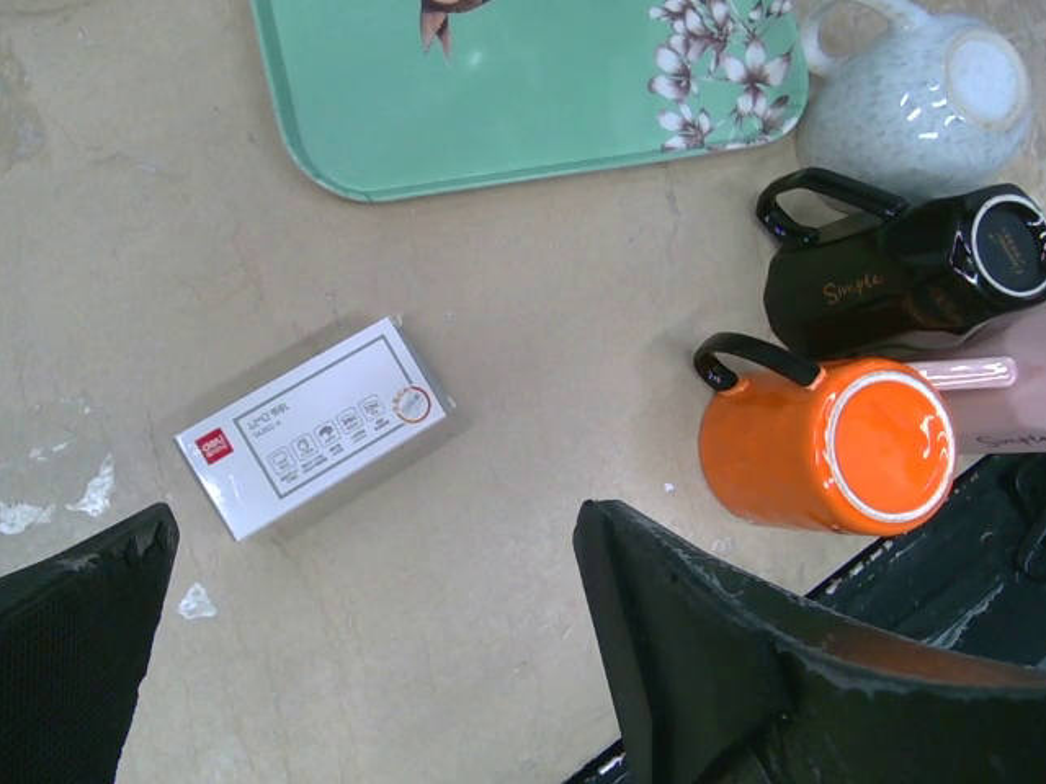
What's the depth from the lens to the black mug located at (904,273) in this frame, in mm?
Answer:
~321 mm
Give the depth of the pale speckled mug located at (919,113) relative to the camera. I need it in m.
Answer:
~0.34 m
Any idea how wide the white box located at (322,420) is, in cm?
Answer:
~5 cm
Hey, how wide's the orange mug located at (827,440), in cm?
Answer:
~8 cm
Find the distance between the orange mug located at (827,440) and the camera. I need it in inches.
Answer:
~12 in
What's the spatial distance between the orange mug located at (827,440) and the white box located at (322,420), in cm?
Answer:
~23 cm
